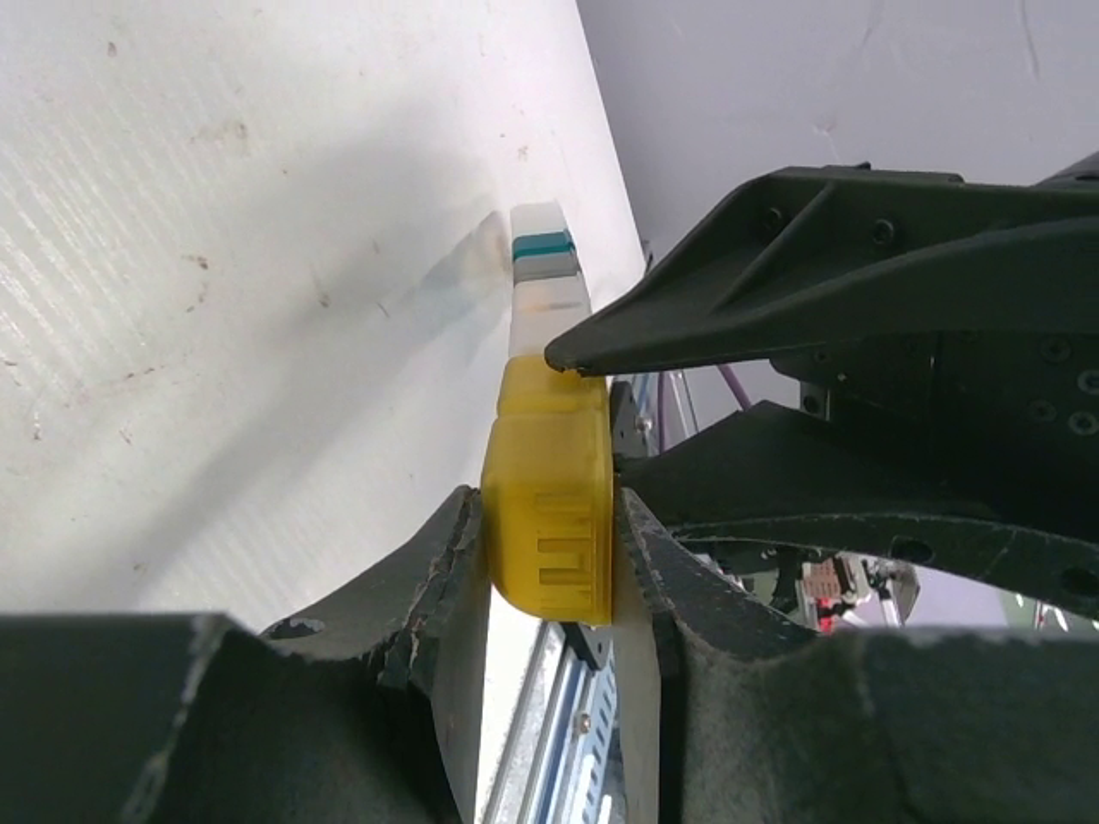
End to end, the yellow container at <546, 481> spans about 2.2 inches.
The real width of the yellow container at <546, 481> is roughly 0.9 inches.
